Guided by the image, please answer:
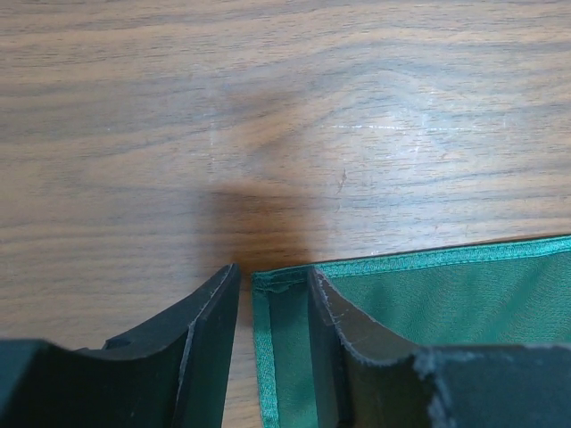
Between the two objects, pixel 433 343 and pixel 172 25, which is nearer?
pixel 172 25

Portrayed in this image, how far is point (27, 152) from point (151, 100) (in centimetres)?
5.5

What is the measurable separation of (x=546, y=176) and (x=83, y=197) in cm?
19.4

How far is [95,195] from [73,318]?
58mm

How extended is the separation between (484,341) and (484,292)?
0.025 meters

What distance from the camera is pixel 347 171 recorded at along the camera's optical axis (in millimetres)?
143

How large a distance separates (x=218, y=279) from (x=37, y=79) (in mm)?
104

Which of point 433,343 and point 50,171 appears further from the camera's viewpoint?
point 433,343

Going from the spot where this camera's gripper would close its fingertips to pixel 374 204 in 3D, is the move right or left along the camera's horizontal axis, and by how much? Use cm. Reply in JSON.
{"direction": "right", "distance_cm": 4.3}

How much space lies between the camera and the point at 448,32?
0.132 meters

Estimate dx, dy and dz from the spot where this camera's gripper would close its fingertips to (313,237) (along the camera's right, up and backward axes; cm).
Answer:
(1.8, 1.6, -0.1)

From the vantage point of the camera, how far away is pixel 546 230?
0.151 m

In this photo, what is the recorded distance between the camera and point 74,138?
0.137 metres

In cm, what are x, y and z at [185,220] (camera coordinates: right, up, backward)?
(-4.5, -0.2, -14.6)

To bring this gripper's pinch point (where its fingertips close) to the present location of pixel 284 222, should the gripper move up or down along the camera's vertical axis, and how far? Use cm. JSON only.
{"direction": "up", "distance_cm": 2.2}

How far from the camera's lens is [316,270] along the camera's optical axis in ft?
0.453

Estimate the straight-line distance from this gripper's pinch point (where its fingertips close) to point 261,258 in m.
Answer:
0.008

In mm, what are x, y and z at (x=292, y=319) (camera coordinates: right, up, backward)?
(0, -47, -158)

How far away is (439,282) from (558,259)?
2.14 inches

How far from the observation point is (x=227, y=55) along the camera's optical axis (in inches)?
5.19

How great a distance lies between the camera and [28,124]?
0.135 metres

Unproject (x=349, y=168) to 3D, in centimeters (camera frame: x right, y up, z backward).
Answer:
(2.4, 2.0, -14.3)

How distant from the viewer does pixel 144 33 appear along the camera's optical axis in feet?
0.424

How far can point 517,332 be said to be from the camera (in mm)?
162
